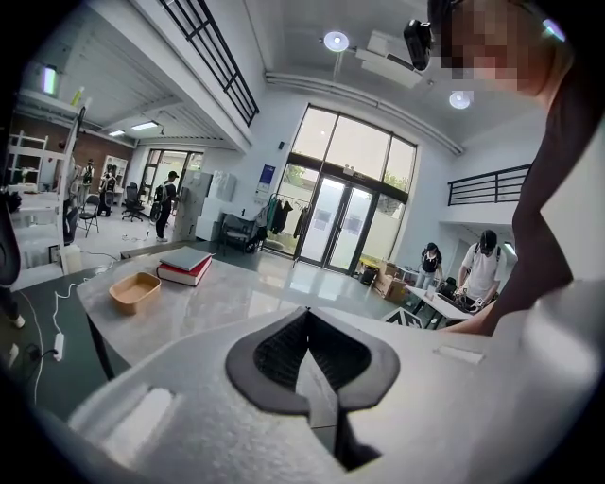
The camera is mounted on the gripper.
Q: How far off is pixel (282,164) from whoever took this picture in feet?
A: About 10.6 feet from the camera.
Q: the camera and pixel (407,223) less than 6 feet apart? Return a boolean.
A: false
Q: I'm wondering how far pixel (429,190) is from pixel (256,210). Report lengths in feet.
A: The distance is about 15.5 feet.
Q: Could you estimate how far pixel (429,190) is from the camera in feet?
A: Looks like 10.3 feet.
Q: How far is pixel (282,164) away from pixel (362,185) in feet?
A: roughly 6.9 feet
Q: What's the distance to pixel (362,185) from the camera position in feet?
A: Somewhere near 11.4 feet.
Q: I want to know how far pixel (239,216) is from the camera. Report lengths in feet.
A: It's 10.9 feet away.
